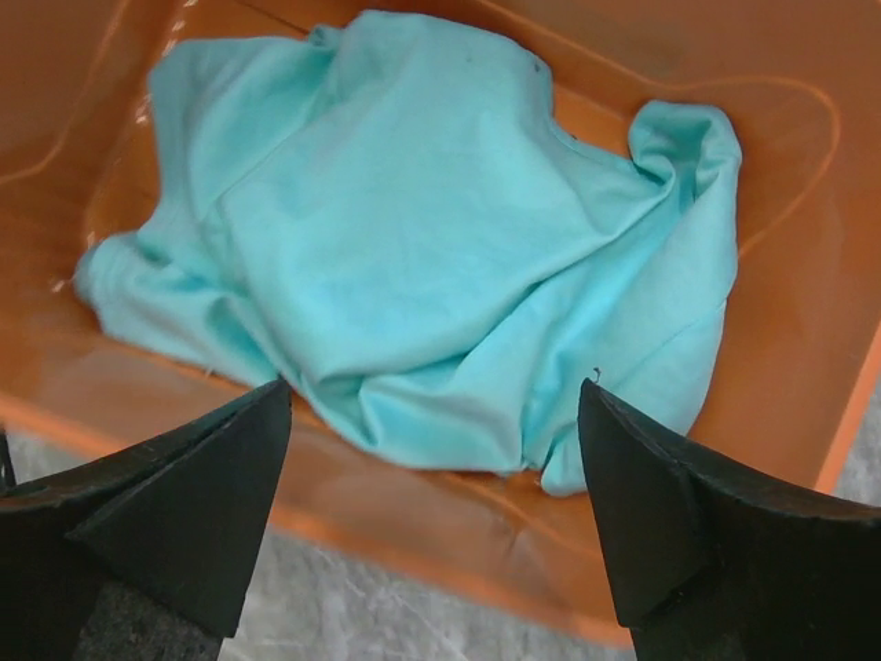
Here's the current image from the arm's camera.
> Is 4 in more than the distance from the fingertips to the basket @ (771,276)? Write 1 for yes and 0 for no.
0
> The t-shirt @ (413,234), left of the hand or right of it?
left
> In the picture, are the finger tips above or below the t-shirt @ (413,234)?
below
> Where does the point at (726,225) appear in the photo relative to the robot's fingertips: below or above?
above
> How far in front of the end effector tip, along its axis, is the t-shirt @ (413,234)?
13.1 cm
